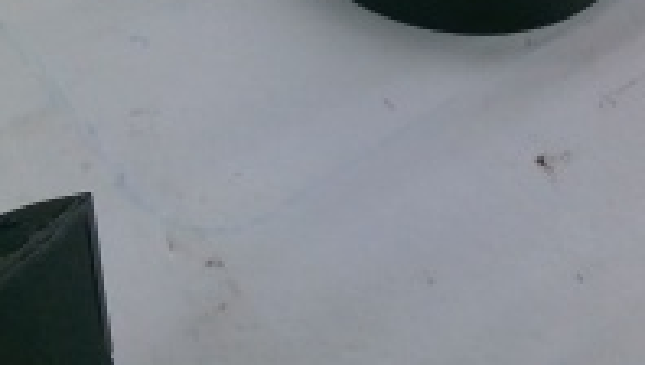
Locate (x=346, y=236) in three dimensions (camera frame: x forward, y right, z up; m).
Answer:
(0.217, 0.008, -0.017)

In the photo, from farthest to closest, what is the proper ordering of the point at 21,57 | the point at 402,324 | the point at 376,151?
the point at 21,57 → the point at 376,151 → the point at 402,324

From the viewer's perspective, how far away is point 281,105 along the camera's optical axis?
0.25 metres

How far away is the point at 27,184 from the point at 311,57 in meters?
0.10

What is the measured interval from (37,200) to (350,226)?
0.315 feet

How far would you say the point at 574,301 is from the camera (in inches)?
8.12

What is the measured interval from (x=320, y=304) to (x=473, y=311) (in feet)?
0.15

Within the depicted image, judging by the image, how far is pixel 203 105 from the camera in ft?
0.81

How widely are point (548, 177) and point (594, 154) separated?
2.1 centimetres

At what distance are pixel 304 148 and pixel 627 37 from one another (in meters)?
0.14

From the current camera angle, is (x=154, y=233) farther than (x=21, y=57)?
No

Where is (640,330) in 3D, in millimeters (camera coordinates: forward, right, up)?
(201, 94, -44)

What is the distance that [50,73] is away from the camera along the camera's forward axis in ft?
0.83

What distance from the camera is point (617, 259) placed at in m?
0.21

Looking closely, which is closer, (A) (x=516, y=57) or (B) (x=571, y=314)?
(B) (x=571, y=314)

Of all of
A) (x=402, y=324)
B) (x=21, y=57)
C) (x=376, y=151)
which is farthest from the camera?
(x=21, y=57)

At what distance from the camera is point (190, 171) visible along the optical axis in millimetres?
230

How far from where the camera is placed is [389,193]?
0.23 metres

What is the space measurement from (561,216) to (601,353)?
46 mm

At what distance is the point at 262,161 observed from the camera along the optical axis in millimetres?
233

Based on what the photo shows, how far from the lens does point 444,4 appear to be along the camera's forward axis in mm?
259

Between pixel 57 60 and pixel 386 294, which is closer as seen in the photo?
pixel 386 294

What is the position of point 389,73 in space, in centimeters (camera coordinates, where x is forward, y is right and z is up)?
(25.7, 2.5, 4.0)
